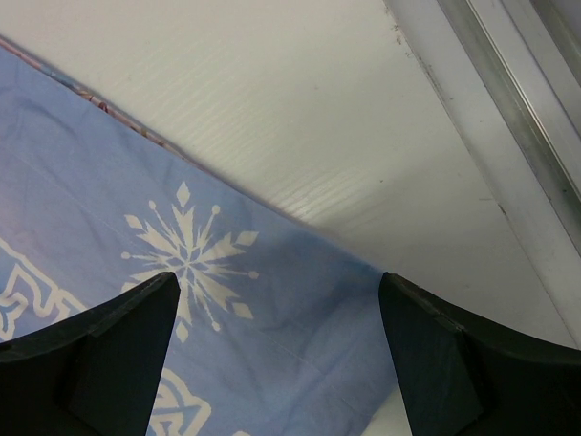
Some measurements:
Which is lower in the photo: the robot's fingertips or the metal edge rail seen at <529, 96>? the robot's fingertips
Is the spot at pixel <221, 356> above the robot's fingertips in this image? no
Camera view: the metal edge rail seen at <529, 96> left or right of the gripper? right
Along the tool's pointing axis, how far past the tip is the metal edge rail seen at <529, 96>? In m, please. 0.045 meters
